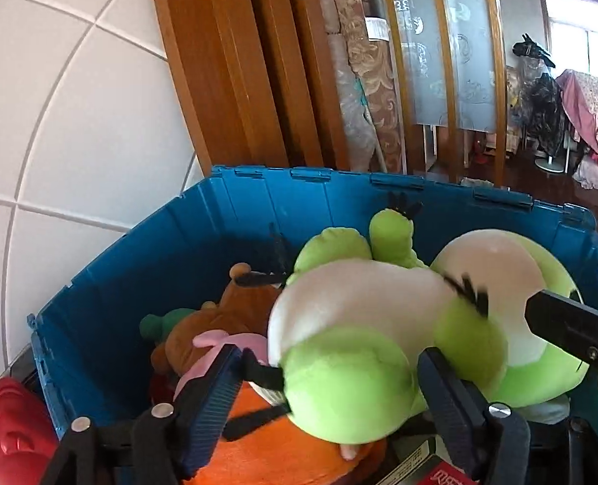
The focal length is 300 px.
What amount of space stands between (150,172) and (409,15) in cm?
108.8

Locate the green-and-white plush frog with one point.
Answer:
(379, 332)

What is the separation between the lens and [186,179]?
68.8cm

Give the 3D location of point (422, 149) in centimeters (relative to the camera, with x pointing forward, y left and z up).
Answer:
(128.4, -56.7, 44.7)

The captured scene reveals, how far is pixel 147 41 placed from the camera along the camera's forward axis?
0.500 meters

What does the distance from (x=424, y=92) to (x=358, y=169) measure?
0.489 m

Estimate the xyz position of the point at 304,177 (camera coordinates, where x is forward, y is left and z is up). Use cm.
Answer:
(36.1, -0.6, 8.0)

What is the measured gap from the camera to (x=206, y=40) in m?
0.516

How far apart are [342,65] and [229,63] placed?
43.1 centimetres

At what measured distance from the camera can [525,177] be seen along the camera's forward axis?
221.9cm

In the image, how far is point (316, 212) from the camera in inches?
14.89

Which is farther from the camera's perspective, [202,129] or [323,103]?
[323,103]

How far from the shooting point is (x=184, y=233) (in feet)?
1.485

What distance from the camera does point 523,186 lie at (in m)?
2.088

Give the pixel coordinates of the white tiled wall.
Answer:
(58, 135)

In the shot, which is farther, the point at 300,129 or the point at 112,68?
the point at 300,129

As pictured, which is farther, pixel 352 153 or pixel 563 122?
pixel 563 122

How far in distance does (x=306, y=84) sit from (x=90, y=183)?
571 mm

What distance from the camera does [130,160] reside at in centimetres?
56.6

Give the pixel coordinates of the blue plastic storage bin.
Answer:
(98, 303)
